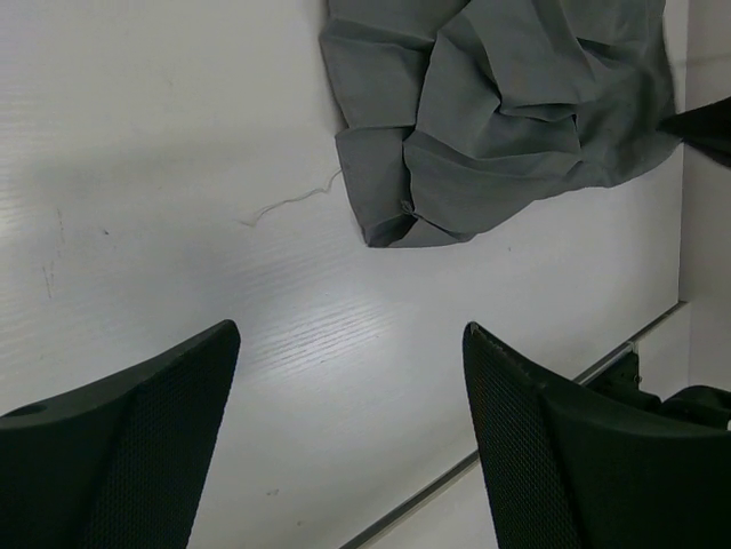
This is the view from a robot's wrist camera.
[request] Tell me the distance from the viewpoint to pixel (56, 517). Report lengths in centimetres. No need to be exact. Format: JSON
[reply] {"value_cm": 7}
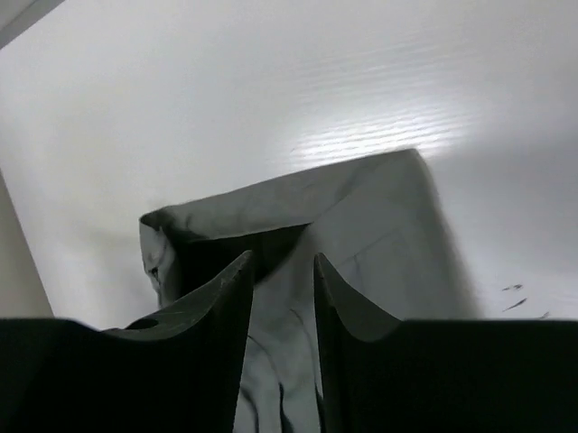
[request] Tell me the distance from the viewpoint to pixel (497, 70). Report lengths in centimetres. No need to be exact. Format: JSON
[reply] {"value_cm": 19}
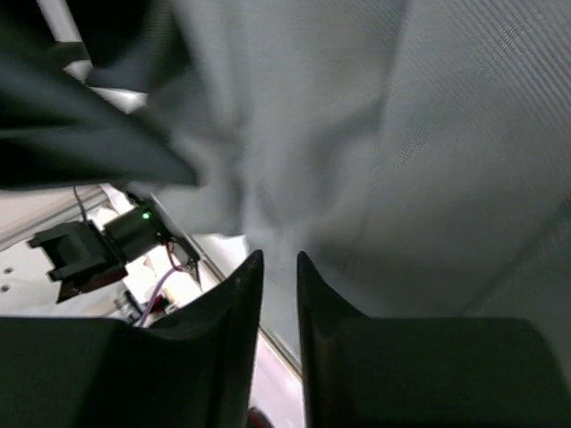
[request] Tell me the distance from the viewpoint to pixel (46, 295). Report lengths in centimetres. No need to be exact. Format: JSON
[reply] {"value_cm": 39}
